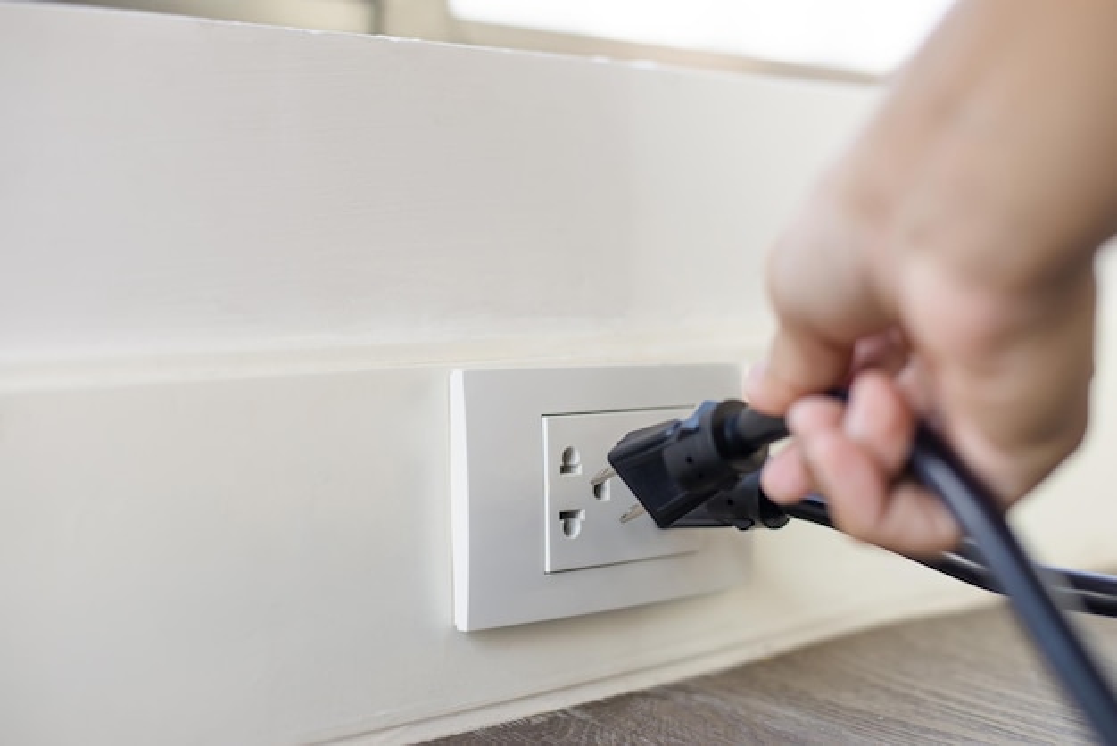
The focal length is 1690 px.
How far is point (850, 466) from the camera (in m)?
0.37
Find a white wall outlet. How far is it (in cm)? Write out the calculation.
Location: (557, 500)
Edge pixels: (457, 625), (711, 364)
Apparent span = sqrt((711 - 457)^2 + (625 - 364)^2) = 364 px
Physical span ≈ 10.4 cm
Depth = focal length * physical span / apparent span = 1690 * 10.4 / 364 = 48.3 cm
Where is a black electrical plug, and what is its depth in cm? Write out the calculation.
Location: (695, 457)
Edge pixels: (628, 486), (782, 420)
Apparent span = sqrt((782 - 628)^2 + (486 - 420)^2) = 168 px
Physical span ≈ 4.3 cm
Depth = focal length * physical span / apparent span = 1690 * 4.3 / 168 = 43.3 cm
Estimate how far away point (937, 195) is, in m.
0.34
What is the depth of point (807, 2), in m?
0.62
